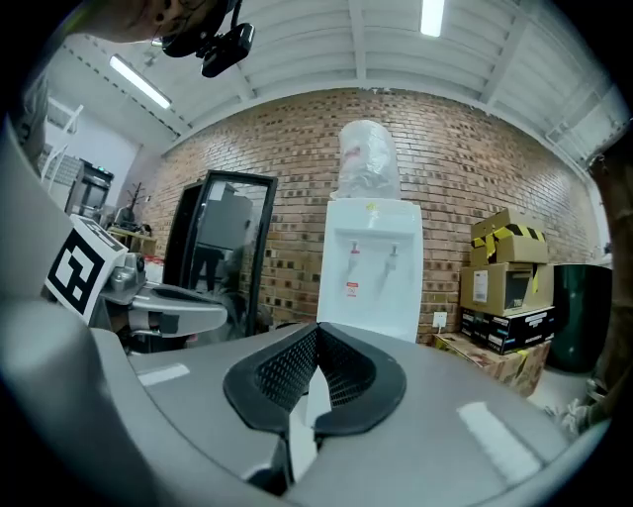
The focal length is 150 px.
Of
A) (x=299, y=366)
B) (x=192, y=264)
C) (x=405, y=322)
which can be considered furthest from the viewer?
(x=192, y=264)

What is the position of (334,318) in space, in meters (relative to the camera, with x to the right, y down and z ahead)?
(0.049, 0.208, 0.425)

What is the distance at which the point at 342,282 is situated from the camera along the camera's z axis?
441 millimetres

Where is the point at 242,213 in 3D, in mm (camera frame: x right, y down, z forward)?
(-361, -173, 656)

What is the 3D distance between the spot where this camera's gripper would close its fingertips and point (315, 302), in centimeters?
76.5

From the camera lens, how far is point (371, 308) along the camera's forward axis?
1.350 feet

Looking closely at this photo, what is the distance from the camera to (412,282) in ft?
1.255

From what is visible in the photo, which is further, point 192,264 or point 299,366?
point 192,264

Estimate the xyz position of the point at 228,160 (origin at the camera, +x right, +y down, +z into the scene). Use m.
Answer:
(-0.877, -0.868, 1.204)

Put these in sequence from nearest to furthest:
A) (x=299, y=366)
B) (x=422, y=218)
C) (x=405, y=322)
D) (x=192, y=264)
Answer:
(x=299, y=366) → (x=405, y=322) → (x=192, y=264) → (x=422, y=218)

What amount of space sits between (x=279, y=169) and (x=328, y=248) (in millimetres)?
911

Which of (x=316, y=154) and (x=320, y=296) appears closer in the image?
(x=320, y=296)

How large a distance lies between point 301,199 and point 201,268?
2.316ft

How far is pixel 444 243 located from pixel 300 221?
89.9 centimetres

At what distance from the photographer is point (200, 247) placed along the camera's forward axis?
23.30 inches

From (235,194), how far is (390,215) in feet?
2.262

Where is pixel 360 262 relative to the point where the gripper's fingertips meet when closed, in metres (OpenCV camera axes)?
(0.134, -0.013, 0.334)

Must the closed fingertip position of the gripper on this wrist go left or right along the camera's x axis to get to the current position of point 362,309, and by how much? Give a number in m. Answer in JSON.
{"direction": "right", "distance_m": 0.138}

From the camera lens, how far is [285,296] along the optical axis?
870 millimetres

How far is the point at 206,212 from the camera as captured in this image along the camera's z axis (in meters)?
0.614

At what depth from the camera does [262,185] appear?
681 mm

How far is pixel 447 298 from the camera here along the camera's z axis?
26.78 inches

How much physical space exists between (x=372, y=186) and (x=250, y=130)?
1550 millimetres

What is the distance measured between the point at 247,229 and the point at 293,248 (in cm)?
32.3

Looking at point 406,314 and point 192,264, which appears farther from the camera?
point 192,264

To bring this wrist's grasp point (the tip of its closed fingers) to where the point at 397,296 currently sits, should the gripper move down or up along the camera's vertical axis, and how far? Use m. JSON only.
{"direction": "down", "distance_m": 0.085}

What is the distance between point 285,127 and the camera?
1122 millimetres
